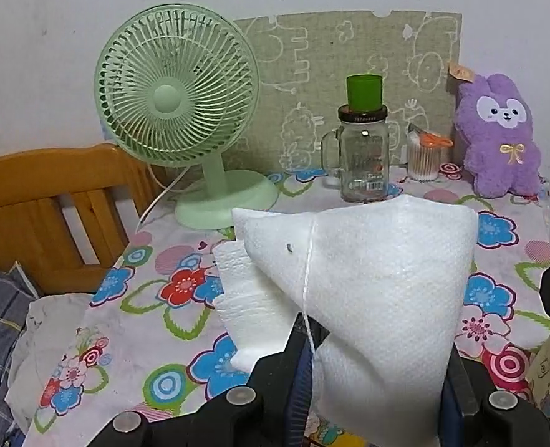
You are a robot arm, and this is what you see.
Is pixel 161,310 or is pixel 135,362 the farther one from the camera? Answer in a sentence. Measured from the camera, the farther of pixel 161,310 and pixel 135,362 is pixel 161,310.
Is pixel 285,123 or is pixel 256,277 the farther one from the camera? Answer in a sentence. Measured from the camera, the farther of pixel 285,123 and pixel 256,277 is pixel 285,123.
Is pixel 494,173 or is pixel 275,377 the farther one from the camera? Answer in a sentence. Measured from the camera, the farther of pixel 494,173 and pixel 275,377 is pixel 494,173.
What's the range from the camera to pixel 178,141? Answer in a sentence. Pixel 178,141 is at a depth of 47.0 cm.
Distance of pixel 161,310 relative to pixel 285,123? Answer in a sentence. A straight line from pixel 285,123 to pixel 161,310 would be 39.7 cm long.
